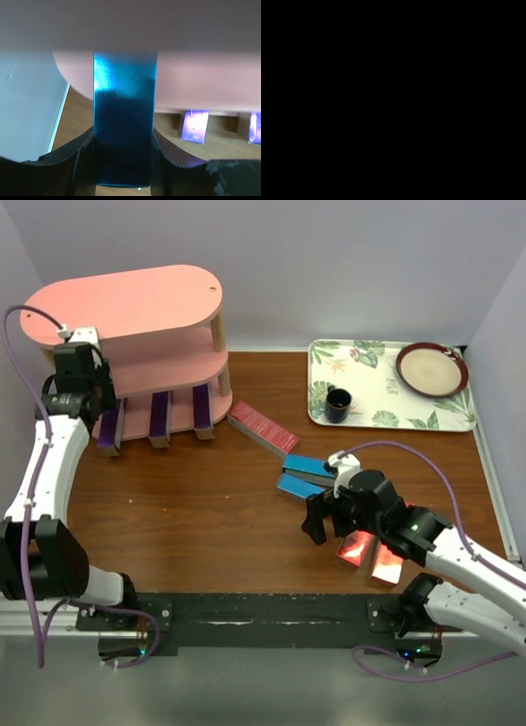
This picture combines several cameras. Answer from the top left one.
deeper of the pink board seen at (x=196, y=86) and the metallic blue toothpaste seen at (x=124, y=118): The pink board
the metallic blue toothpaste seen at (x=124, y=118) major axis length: 8.6 cm
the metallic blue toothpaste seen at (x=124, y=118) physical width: 3.9 cm
